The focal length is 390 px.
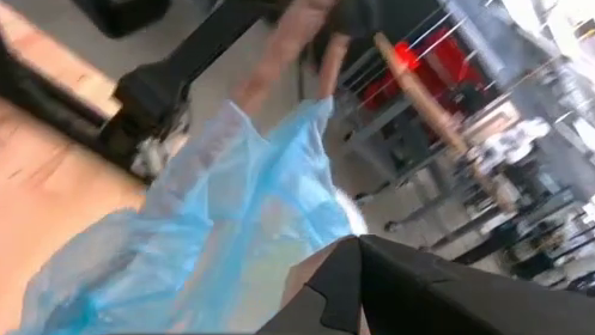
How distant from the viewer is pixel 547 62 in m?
4.534

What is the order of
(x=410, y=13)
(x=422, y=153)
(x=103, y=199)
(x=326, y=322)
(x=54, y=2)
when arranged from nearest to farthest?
1. (x=326, y=322)
2. (x=103, y=199)
3. (x=54, y=2)
4. (x=422, y=153)
5. (x=410, y=13)

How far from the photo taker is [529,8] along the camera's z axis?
4.493m

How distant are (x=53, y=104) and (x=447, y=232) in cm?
373.6

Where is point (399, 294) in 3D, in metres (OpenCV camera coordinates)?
(0.018, 0.023, 0.068)

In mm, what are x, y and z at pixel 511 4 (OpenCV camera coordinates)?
(2578, -1963, 4551)

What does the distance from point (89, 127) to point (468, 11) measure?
5027 millimetres

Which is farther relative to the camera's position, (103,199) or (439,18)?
(439,18)

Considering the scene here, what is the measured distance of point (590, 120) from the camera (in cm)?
445.0

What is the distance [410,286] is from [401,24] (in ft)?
15.316

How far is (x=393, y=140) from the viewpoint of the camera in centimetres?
373.4

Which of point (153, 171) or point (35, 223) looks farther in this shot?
point (153, 171)

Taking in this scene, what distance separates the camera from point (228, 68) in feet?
10.409

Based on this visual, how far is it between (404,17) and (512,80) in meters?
1.689

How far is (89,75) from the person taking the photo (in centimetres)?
69.5

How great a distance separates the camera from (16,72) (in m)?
0.522

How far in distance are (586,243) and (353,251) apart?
19.617ft

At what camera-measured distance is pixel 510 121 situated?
3.205m

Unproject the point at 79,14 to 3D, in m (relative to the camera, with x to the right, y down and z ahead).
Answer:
(-1.141, -0.800, 2.119)

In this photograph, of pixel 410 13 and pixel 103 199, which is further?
pixel 410 13

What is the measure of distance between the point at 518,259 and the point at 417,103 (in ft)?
12.206

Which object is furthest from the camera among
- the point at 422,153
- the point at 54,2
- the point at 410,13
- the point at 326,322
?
the point at 410,13

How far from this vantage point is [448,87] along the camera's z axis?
4.321 metres
